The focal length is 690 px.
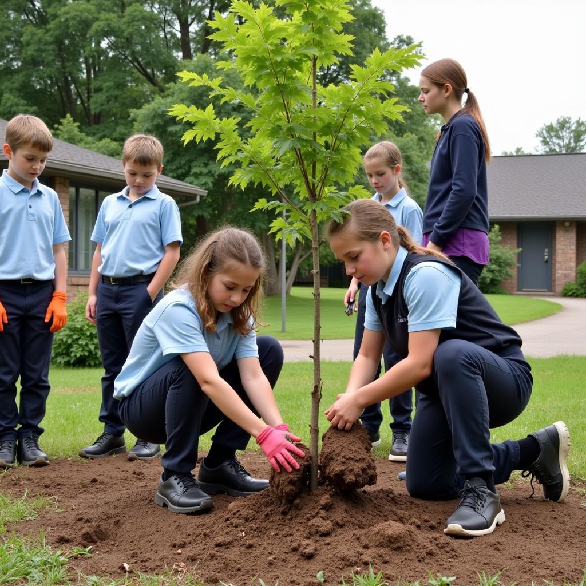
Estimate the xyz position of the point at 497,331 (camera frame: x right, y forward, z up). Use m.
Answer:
(1.01, 3.39, -0.19)

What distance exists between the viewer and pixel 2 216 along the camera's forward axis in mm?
4629

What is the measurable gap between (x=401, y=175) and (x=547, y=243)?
2936cm

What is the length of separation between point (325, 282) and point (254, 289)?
40.4 metres

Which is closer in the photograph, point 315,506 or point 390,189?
point 315,506

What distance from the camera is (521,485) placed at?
400 cm

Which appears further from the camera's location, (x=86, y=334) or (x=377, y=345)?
(x=86, y=334)

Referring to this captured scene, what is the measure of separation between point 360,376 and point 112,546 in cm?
138

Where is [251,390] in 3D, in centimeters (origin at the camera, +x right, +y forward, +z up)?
(-21, 351, -50)

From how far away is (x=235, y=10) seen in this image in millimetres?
2943

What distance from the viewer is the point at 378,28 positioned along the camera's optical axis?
29766 mm

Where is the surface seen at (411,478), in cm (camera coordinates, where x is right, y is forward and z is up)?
(60, 349, -94)

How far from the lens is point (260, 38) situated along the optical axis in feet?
9.64

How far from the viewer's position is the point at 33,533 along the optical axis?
122 inches

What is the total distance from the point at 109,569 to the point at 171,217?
2.73m

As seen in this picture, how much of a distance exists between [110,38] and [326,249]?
1545cm

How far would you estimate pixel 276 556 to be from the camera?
270cm

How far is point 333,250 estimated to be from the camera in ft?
10.3

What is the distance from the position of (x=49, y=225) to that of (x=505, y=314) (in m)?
17.2

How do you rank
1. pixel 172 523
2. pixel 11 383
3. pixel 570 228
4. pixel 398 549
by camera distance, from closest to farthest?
pixel 398 549 < pixel 172 523 < pixel 11 383 < pixel 570 228

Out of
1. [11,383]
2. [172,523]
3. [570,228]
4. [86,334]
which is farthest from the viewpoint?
[570,228]

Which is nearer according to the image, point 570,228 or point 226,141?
point 226,141

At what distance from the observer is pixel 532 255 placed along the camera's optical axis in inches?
1282
